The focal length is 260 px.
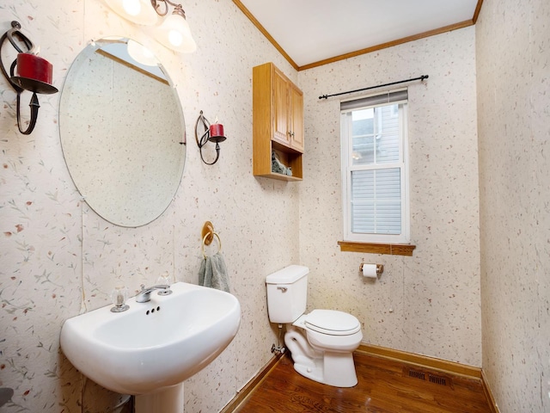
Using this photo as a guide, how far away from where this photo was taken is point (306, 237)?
2.59 metres

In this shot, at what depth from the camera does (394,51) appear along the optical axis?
7.29 ft

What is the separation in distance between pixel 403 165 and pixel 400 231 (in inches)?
22.4

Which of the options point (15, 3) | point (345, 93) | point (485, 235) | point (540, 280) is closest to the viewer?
point (15, 3)

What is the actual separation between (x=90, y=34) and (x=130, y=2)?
207 millimetres

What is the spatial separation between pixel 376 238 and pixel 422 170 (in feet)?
2.23

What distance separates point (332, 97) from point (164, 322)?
2288 mm

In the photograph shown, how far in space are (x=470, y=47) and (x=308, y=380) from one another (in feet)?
9.18

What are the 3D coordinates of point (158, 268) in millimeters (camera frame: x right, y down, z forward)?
(-538, 284, 1200)

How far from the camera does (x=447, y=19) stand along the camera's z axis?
1952 mm

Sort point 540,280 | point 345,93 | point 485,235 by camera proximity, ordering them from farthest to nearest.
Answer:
point 345,93 > point 485,235 > point 540,280

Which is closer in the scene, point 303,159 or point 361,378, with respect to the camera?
point 361,378

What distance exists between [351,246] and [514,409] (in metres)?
1.34

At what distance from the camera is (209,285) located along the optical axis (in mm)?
1387

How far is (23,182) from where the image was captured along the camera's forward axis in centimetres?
78

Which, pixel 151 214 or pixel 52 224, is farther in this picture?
pixel 151 214

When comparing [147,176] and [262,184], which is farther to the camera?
[262,184]

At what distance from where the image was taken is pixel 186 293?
1.14 meters

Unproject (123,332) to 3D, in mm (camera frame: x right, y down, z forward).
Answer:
(-522, 433, 895)

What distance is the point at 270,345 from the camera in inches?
82.0

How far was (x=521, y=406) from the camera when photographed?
121 cm

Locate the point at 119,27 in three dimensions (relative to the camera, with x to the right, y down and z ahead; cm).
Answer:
(-63, -73, 105)

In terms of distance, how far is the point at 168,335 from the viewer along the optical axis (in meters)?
1.02
